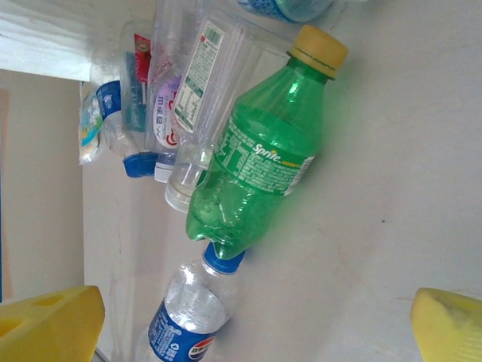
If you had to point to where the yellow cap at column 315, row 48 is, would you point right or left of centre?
right

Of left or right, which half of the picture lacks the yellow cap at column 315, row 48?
left

